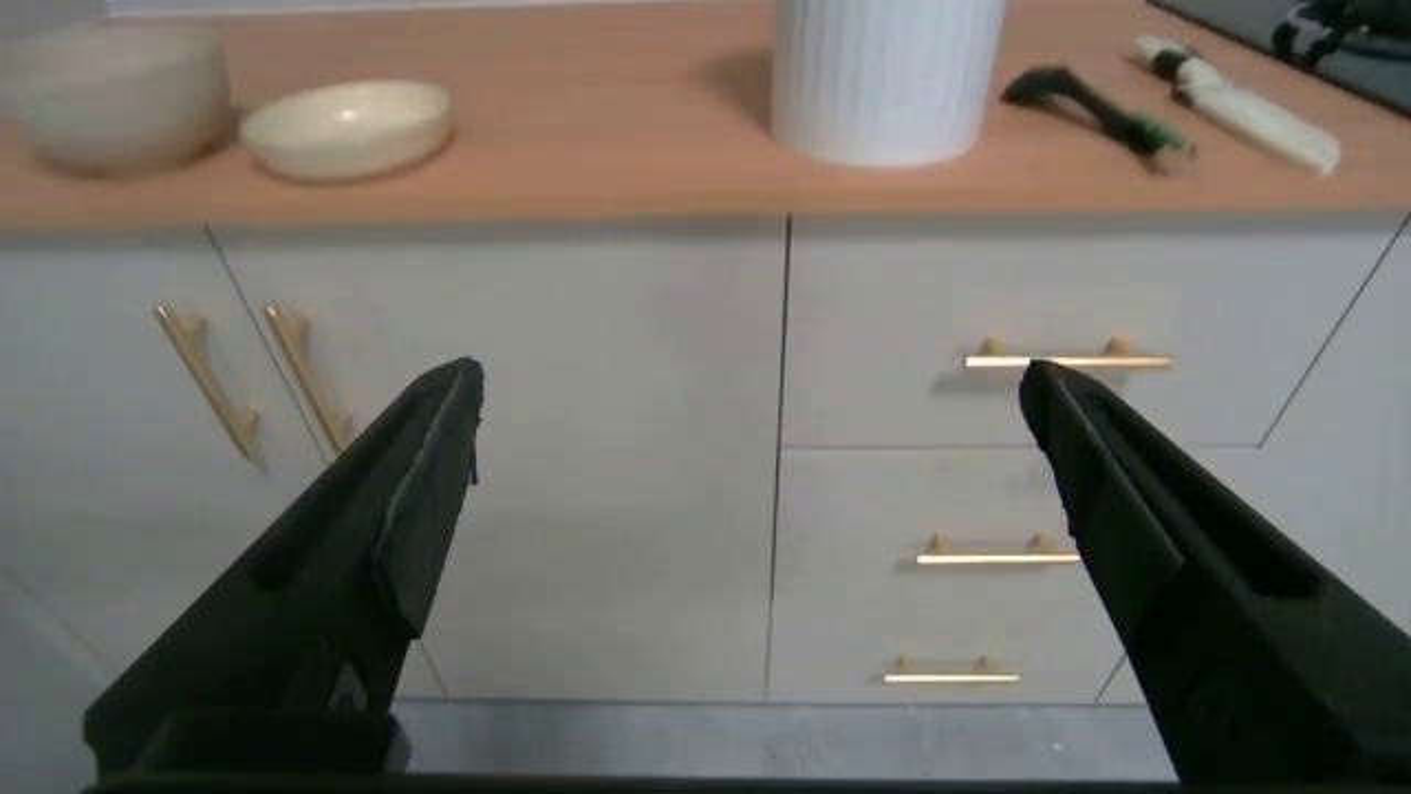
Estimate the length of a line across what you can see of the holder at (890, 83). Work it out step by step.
True size ≈ 13.1 cm
Edge pixels: (772, 83), (988, 83)
Size in the image = 988 - 772 = 216 px
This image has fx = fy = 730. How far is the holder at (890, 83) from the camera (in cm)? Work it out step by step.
Depth = focal length · true size / size in the image = 730 · 13.1 / 216 = 44.3 cm
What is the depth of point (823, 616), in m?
0.729
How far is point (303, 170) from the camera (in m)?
0.442
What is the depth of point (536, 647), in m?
0.795
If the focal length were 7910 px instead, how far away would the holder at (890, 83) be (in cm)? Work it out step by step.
Depth = focal length · true size / size in the image = 7910 · 13.1 / 216 = 479.7 cm
